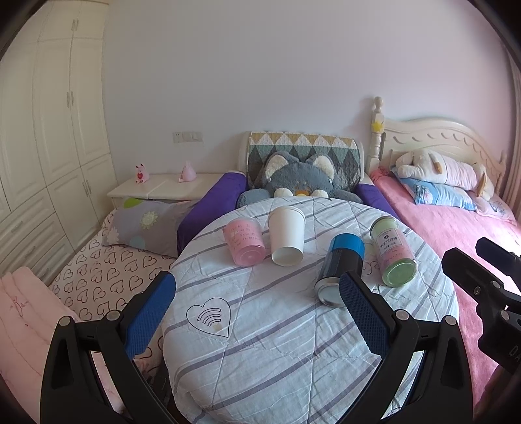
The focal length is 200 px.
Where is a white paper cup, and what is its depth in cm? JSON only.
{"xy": [286, 221], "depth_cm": 34.8}
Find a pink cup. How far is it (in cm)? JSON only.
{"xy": [243, 233], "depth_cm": 33.1}
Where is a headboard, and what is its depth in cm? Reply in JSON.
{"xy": [387, 130], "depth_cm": 100.5}
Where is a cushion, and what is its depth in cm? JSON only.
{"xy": [426, 193], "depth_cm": 80.9}
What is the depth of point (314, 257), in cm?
35.1
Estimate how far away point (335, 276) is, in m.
0.236
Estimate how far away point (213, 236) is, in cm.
41.3
